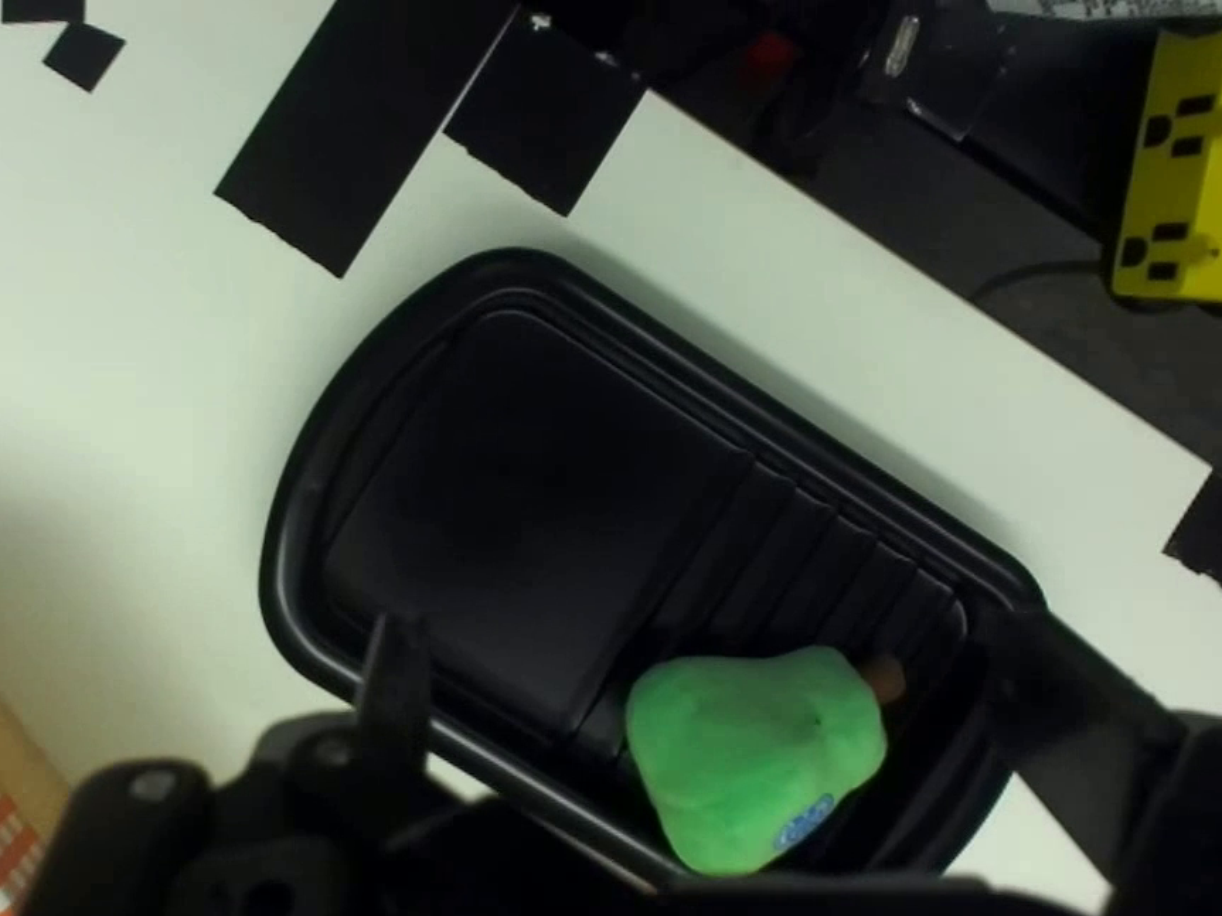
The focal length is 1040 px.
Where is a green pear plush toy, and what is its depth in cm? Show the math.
Location: (754, 731)
Edges: (641, 772), (885, 751)
Span in the image = sqrt((885 - 641)**2 + (772 - 751)**2) = 245 px
Actual span ~ 7.9 cm
Depth = focal length * actual span / span in the image = 1040 * 7.9 / 245 = 33.5 cm
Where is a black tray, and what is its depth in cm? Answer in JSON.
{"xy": [551, 490], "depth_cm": 36.0}
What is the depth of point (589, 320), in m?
0.34
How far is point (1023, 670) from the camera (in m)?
0.15
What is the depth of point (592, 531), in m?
0.36
